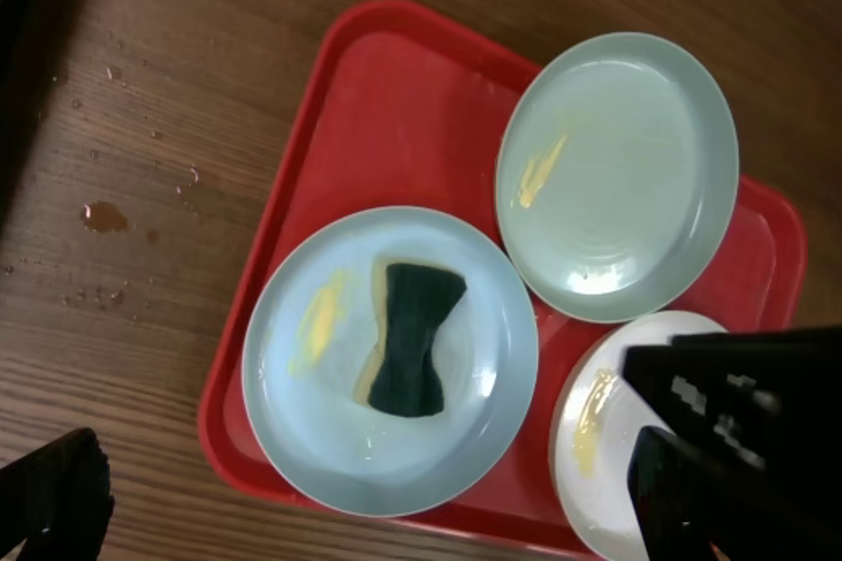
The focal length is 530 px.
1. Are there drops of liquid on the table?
Yes, on the left.
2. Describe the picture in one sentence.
Three plates with yellow smears sit on a red tray on a wooden table, and one of them holds a dark green and yellow sponge.
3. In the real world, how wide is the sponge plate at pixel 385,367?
The sponge plate at pixel 385,367 is approximately 0.184 meters in width.
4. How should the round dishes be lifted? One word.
Gently
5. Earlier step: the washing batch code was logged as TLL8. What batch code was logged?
The batch code logged was TLL8.
